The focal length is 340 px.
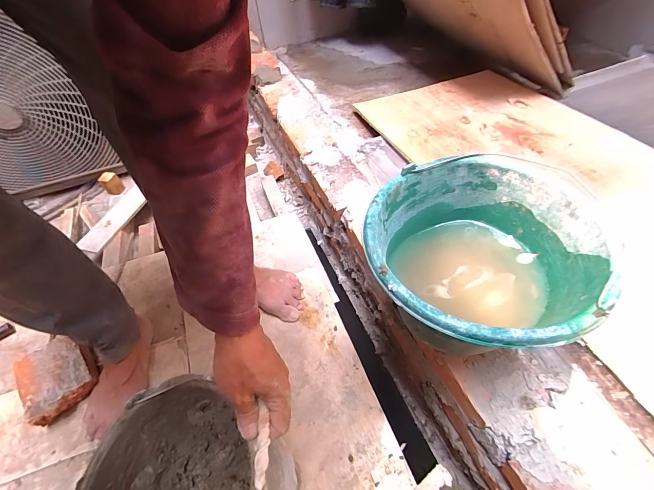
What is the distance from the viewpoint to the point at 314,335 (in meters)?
0.647

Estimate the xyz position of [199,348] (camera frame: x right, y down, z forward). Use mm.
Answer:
(-245, 199, 646)

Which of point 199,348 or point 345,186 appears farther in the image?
point 345,186

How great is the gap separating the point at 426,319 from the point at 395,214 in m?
0.182

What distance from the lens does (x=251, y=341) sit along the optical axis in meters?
0.323

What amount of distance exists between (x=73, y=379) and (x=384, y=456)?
1.722ft

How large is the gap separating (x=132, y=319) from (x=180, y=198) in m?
0.419

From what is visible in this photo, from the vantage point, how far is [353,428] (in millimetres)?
545

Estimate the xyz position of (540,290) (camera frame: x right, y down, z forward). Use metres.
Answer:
(0.284, 0.061, 0.447)

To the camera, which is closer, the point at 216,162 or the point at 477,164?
the point at 216,162

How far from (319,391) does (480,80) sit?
1.025 metres

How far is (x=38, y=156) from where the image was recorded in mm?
927

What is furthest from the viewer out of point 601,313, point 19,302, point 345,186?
point 345,186

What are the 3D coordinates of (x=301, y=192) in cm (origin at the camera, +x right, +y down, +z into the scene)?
(-7.5, -15.1, 96.5)

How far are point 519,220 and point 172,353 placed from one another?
2.096 ft

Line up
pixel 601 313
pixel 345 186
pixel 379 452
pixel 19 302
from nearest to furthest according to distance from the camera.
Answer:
pixel 601 313
pixel 19 302
pixel 379 452
pixel 345 186

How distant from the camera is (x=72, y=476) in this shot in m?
0.520

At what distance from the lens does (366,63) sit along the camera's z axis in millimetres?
1257

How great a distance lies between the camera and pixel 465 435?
1.585 ft

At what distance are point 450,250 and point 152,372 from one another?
568 millimetres

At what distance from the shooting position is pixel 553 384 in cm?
51.2

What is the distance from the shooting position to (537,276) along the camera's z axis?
18.00 inches

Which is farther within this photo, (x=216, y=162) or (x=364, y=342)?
(x=364, y=342)
